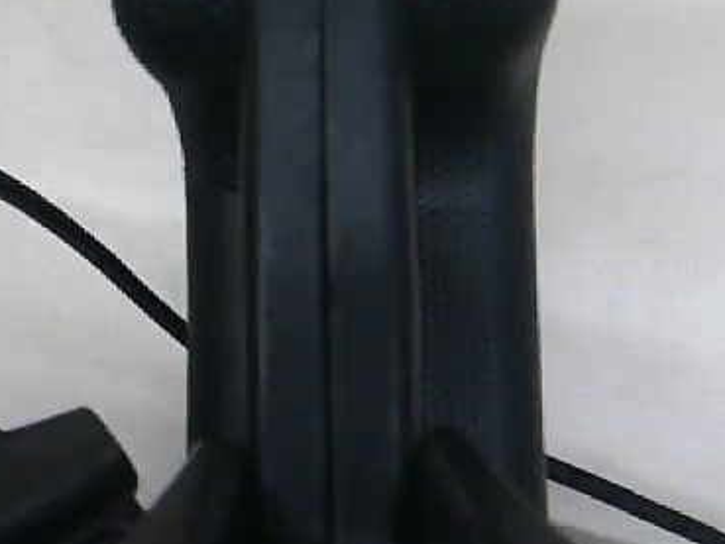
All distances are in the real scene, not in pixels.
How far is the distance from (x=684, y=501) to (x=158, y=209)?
0.199 metres

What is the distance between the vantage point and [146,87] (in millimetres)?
341

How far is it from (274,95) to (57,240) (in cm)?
24.8

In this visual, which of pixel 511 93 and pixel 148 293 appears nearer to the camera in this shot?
pixel 511 93

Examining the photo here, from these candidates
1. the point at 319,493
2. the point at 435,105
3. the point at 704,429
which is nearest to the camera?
the point at 319,493

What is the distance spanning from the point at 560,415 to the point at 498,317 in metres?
0.189

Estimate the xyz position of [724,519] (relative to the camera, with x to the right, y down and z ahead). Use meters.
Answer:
(0.113, 0.078, 0.314)

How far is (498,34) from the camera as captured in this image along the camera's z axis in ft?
0.402

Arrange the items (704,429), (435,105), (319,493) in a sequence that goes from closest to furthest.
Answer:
(319,493) → (435,105) → (704,429)

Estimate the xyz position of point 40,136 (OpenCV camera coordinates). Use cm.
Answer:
(-11.6, -4.9, 34.3)

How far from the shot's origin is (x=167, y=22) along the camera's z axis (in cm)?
11.9

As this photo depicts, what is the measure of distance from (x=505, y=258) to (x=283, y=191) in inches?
1.71

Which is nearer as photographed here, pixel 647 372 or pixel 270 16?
pixel 270 16

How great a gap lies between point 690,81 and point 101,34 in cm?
20.1

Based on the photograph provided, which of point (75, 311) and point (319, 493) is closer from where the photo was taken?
point (319, 493)

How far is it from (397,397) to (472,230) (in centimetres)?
3.9

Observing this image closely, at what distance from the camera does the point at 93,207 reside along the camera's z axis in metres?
0.340

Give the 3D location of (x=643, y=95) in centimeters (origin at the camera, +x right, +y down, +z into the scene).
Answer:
(9.1, -5.7, 32.4)

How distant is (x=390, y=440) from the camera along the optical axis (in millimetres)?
109

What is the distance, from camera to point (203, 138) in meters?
0.137

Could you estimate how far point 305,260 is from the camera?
4.35 inches

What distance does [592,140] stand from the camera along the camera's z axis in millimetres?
325

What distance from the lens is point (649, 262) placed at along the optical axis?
32.1cm
